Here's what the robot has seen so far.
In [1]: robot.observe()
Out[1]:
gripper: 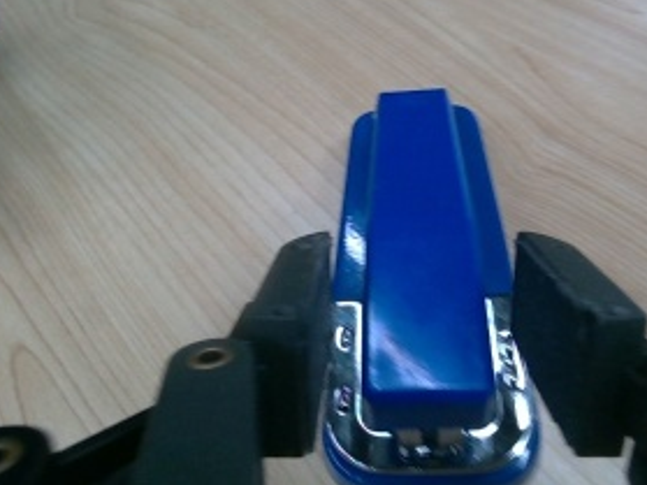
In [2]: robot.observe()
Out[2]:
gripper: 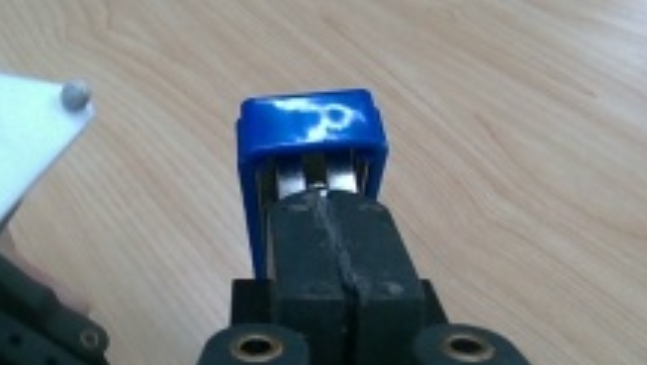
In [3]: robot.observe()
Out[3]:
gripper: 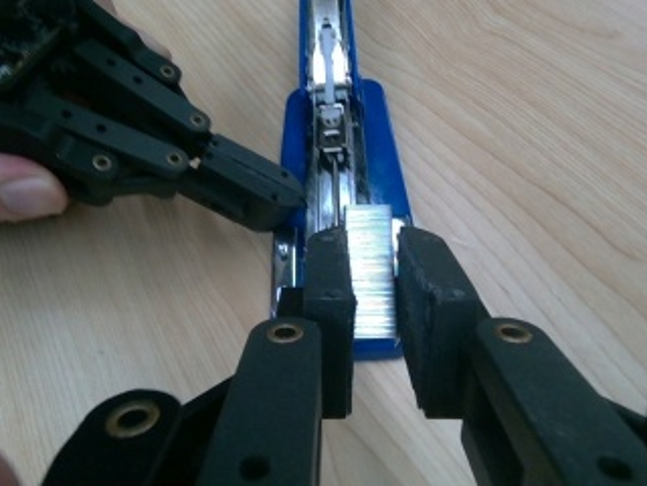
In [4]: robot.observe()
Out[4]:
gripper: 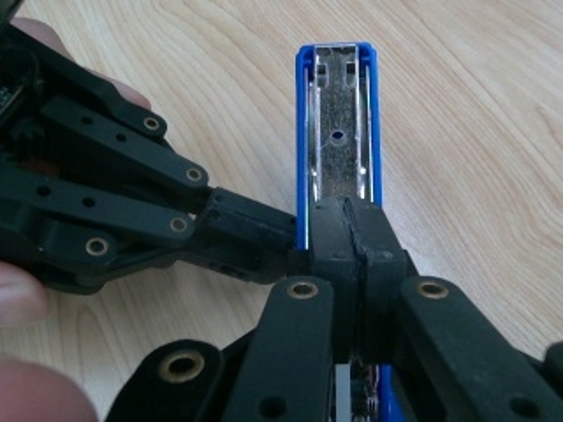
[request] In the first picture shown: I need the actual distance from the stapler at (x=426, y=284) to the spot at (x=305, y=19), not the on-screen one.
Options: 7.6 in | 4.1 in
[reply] 7.6 in
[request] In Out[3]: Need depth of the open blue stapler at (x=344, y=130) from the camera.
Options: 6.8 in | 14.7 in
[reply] 6.8 in
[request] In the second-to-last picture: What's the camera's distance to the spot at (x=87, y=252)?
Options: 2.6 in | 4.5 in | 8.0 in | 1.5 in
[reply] 8.0 in
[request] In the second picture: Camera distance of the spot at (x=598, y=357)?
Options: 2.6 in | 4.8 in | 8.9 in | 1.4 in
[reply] 8.9 in
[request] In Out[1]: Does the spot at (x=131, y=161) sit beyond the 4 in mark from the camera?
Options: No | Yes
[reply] Yes
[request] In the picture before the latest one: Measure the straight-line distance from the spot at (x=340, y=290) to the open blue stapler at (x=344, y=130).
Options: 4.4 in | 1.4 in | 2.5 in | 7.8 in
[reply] 4.4 in
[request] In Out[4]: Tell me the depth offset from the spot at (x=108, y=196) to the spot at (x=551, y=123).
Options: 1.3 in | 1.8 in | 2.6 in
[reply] 2.6 in
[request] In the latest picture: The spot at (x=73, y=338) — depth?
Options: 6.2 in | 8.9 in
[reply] 6.2 in
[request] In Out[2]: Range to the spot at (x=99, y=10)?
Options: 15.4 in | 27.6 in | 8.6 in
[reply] 15.4 in
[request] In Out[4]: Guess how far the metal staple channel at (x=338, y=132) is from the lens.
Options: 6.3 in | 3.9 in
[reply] 3.9 in
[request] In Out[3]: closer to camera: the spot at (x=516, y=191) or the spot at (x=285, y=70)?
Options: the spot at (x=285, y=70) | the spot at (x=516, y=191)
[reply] the spot at (x=516, y=191)
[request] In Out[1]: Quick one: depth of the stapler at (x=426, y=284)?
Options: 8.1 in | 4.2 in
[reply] 4.2 in
